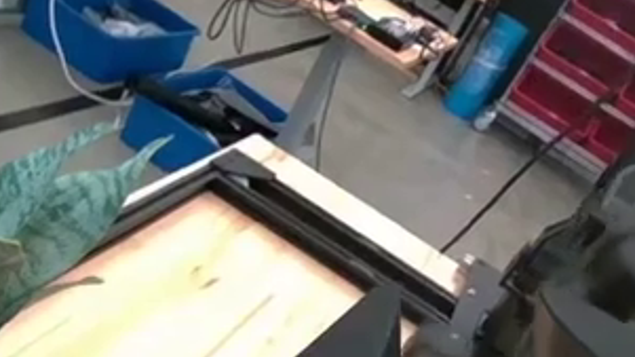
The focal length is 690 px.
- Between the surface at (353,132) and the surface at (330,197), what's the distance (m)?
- 2.60 m
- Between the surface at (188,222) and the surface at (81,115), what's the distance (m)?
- 1.91 m
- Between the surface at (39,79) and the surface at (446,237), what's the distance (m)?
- 1.70 m
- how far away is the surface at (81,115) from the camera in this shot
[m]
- 2.48 m
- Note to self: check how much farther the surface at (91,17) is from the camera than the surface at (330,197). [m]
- 1.84 m
